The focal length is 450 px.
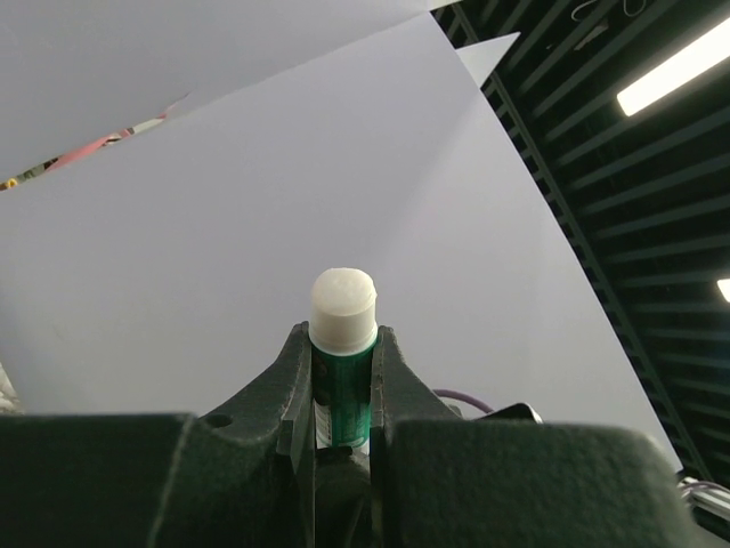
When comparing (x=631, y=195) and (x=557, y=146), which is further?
(x=557, y=146)

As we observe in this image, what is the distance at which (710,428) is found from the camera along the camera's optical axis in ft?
9.195

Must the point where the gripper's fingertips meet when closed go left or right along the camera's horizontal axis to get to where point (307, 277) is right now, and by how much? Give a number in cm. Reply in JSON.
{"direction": "left", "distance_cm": 10.1}

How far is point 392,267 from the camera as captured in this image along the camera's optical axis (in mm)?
798

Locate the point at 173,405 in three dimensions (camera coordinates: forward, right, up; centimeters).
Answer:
(74.3, -32.6, -21.1)

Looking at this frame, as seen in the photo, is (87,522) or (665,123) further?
(665,123)

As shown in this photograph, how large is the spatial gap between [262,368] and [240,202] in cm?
29.0

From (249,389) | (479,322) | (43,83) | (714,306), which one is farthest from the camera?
(714,306)

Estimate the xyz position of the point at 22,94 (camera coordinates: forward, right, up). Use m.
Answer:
(0.591, -0.463, 0.247)

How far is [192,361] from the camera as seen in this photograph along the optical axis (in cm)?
75.3

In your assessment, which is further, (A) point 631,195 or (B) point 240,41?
(A) point 631,195

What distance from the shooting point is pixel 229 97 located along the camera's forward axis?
797 mm

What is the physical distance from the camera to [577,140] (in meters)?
2.759

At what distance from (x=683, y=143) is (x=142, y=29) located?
243.3 centimetres

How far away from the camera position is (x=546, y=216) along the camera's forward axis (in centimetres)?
83.2

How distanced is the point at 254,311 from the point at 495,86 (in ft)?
9.983

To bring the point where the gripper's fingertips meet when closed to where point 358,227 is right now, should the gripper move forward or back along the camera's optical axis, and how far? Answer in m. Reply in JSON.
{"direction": "forward", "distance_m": 0.649}

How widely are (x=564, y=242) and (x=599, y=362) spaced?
230 mm

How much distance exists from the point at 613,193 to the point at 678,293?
70.9 cm

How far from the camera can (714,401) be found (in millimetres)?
2699

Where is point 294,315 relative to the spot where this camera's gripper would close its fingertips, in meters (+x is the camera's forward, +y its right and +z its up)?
(0.627, -0.121, -0.044)

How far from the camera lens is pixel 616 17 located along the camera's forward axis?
224.0 cm

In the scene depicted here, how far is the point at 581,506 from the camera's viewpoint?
0.096 feet

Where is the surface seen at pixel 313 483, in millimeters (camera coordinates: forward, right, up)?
(120, -15, -55)

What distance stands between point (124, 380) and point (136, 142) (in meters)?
0.410

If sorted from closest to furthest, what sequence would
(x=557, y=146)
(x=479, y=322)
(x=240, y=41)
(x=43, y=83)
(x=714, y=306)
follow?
(x=43, y=83) → (x=240, y=41) → (x=479, y=322) → (x=714, y=306) → (x=557, y=146)

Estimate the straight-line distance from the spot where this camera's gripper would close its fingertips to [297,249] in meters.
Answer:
0.652
